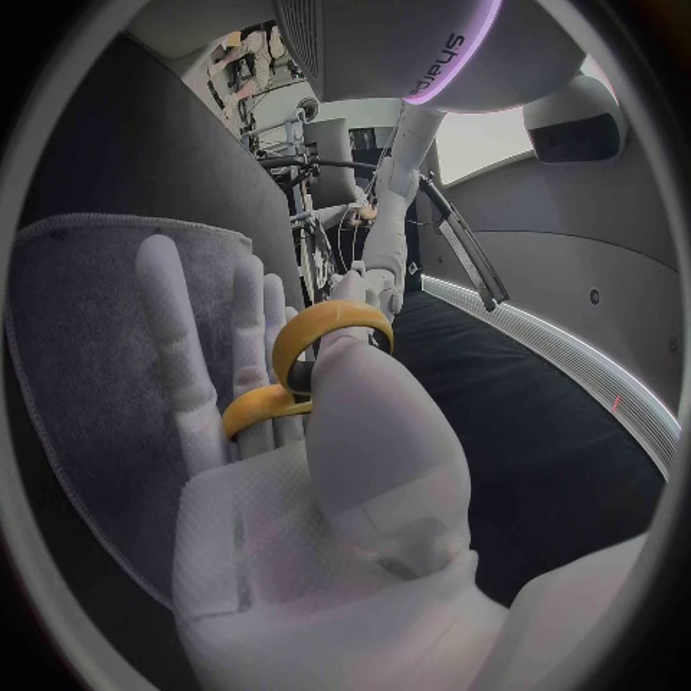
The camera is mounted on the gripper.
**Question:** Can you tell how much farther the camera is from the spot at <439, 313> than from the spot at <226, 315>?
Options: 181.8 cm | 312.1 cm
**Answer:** 181.8 cm

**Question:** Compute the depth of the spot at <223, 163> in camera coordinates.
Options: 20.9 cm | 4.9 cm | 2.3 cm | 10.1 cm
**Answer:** 20.9 cm

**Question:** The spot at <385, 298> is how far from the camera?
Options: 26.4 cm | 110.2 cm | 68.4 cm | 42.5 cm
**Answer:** 42.5 cm

